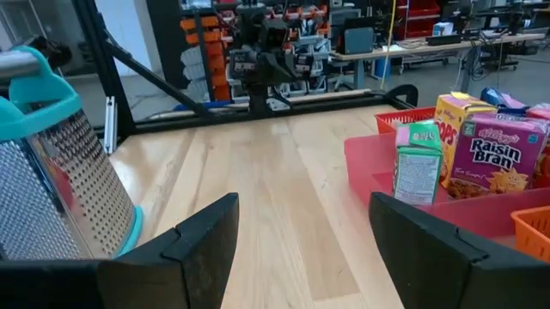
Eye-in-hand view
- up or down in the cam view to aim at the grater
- That's a move down.
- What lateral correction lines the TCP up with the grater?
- 22 centimetres left or so.
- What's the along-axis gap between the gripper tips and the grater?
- About 14 centimetres.
